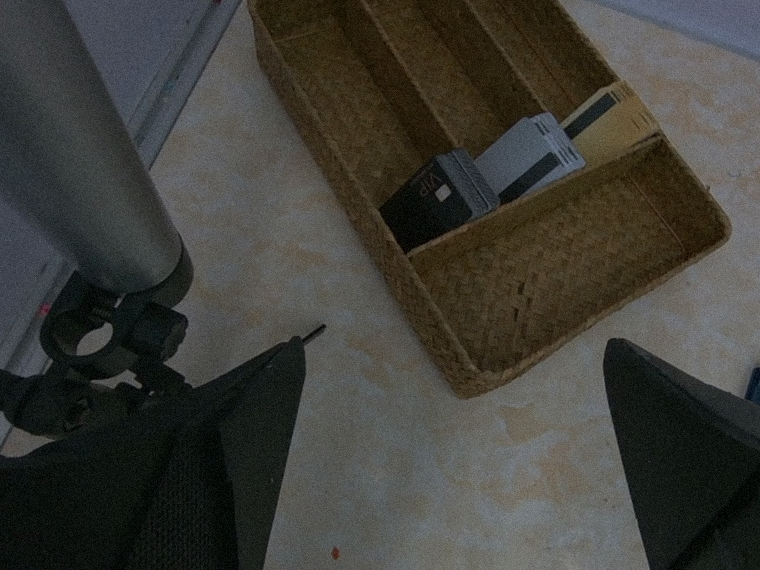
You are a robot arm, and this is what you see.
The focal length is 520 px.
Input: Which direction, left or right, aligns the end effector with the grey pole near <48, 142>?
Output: left
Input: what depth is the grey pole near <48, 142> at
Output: 115 millimetres
